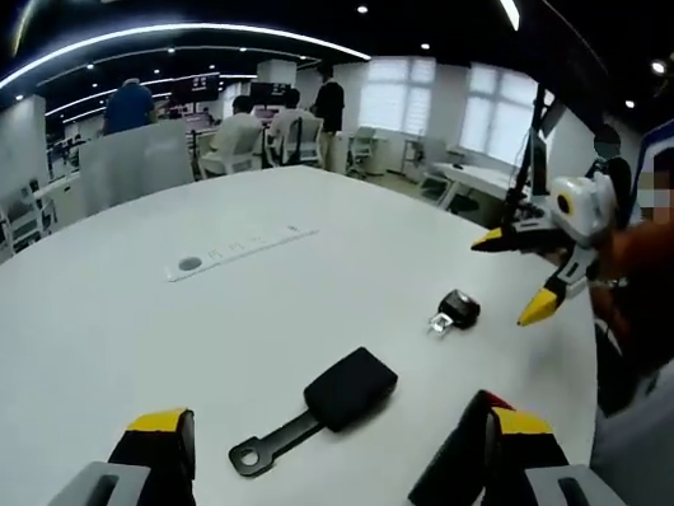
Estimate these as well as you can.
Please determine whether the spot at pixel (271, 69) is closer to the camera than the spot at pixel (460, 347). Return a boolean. False
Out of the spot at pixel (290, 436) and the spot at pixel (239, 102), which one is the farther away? spot at pixel (239, 102)
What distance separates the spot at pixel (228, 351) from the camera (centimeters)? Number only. 25.5
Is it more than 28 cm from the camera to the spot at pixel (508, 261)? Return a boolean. True
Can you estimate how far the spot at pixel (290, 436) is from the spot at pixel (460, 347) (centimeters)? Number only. 22.4
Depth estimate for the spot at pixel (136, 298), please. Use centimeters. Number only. 30.7
